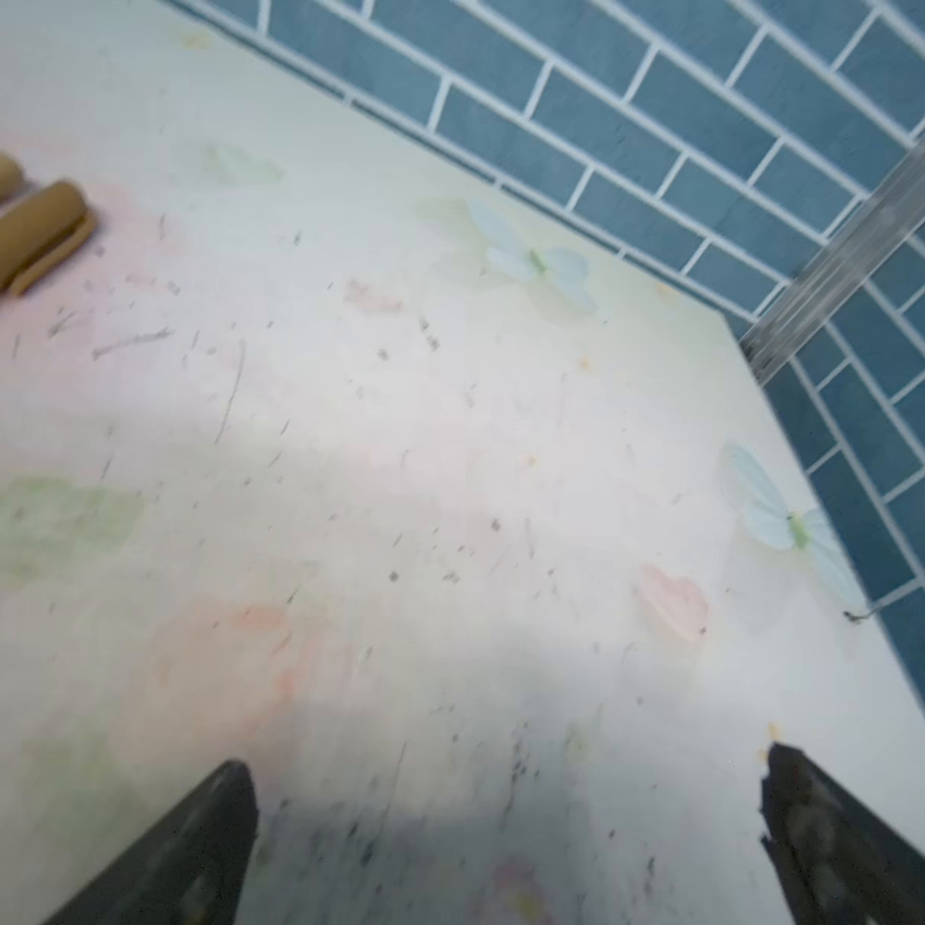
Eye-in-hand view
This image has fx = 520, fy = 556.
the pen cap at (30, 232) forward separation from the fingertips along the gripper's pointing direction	13.1 centimetres
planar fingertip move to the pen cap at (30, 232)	left by 15.6 centimetres and up by 8.0 centimetres
